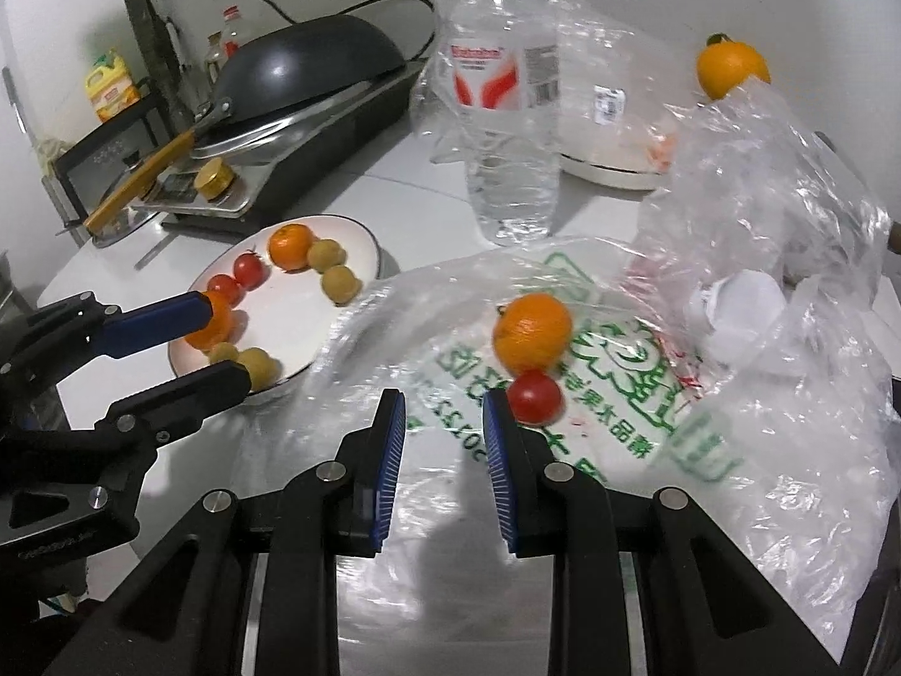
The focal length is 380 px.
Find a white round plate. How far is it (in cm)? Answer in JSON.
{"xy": [284, 317], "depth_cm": 26.5}
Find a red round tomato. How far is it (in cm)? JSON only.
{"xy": [532, 395], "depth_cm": 17.5}
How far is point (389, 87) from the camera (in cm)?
42.2
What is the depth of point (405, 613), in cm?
12.7
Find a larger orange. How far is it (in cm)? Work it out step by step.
Position in the image: (532, 331)
Opposite edges: (507, 370), (555, 298)
Size in the image = √((555 - 507)² + (370 - 298)²) = 87 px
Physical size ≈ 4.4 cm
Depth = focal length × physical size / size in the image = 380 × 4.4 / 87 = 19.2 cm
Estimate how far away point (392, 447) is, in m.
0.096
